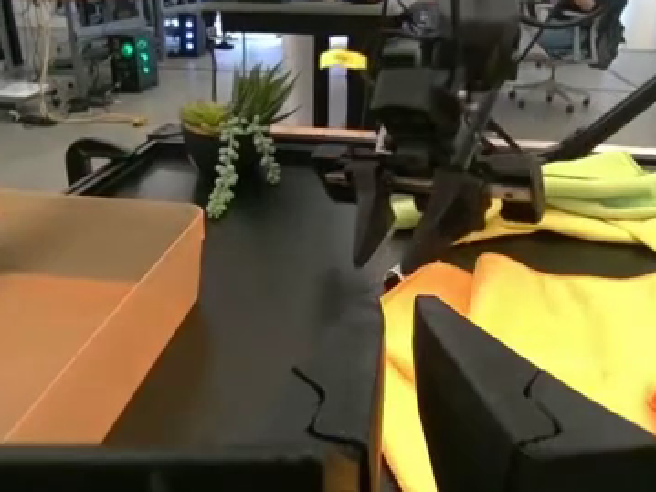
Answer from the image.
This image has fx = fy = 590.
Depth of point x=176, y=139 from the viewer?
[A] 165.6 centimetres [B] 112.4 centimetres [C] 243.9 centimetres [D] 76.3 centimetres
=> D
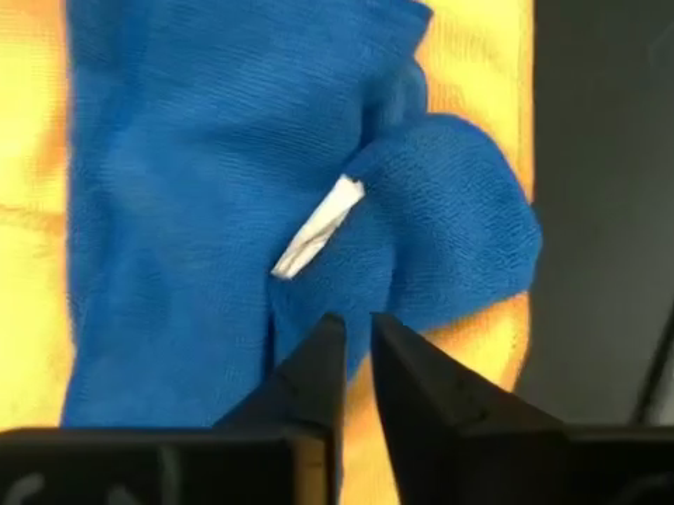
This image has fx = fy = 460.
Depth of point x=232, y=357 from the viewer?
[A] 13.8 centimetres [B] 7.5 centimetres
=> A
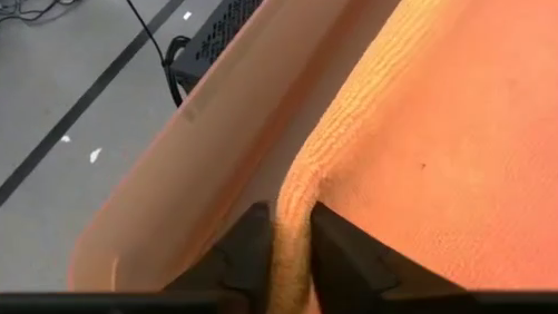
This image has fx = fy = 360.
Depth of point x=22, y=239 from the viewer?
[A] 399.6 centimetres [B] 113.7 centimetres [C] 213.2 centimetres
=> B
